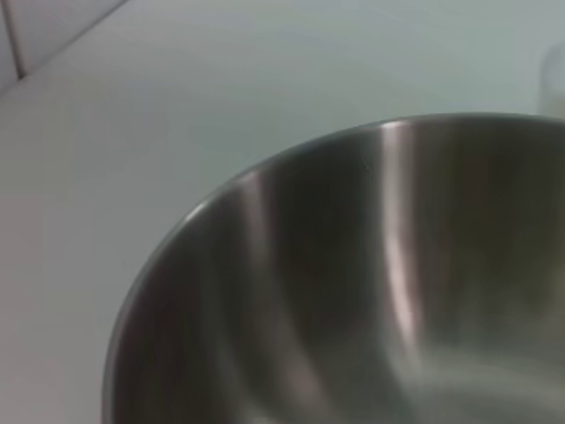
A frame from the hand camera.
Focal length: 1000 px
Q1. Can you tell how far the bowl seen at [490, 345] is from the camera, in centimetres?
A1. 36.3 cm

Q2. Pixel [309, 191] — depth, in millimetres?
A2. 334 mm

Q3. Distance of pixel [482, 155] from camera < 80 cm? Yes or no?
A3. yes

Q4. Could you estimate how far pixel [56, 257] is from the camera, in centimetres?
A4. 43.0 cm

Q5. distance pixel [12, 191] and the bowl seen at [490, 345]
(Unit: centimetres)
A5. 23.0 cm

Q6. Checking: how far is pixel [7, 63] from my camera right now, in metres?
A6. 0.522 m

